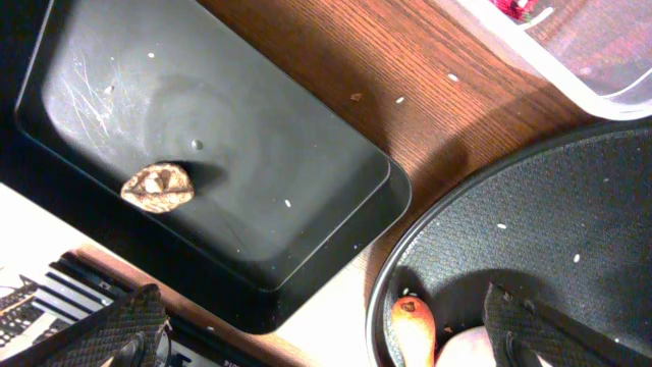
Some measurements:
am i right that pixel column 149, row 92 is further from camera than pixel column 568, row 21 Yes.
am i right that pixel column 563, row 140 is further from camera than pixel column 221, row 311 No.
am i right that pixel column 473, row 303 is further from camera than pixel column 137, row 312 Yes.
